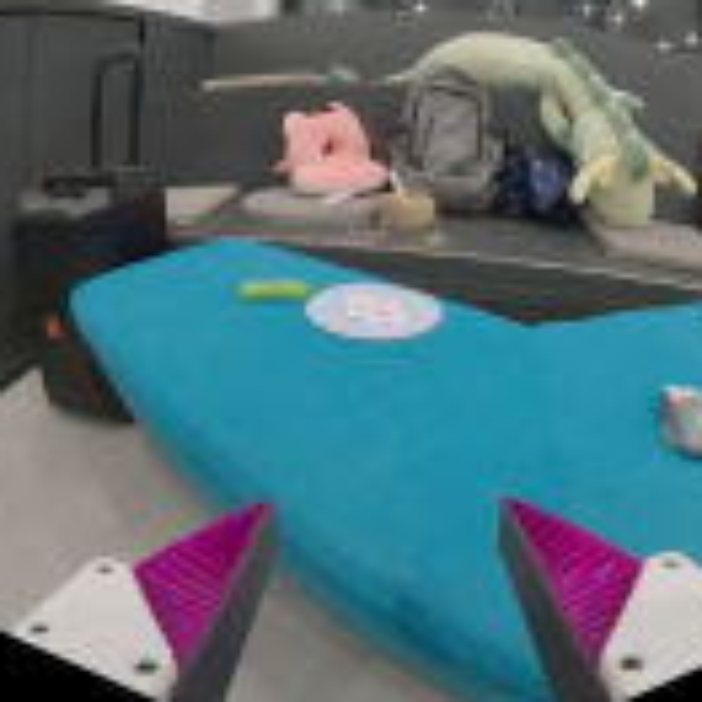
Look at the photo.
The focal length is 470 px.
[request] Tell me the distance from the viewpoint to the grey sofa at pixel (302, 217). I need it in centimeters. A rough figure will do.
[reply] 117 cm
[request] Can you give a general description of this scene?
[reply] A gripper with magenta ribbed fingers reaches toward a blue surface holding a round pale disc, a small green object and a grey object at the right edge. Behind it, plush toys and bags sit on a dark grey bench. A black suitcase stands on the floor to the left.
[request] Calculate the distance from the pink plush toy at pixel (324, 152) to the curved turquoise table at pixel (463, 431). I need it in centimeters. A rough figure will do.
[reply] 124 cm
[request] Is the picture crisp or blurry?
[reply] Blurry and low in detail
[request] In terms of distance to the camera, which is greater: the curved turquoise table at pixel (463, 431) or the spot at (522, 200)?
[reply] The spot at (522, 200)
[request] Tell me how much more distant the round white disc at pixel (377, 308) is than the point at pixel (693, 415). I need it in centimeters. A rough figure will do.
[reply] 32 cm
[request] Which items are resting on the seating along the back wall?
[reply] Pink plush item, grey backpack, dark blue bag, green dragon-like plush, small tan container, cushions
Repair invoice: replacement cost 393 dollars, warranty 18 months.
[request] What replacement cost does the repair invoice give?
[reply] The replacement cost is 393 dollars.
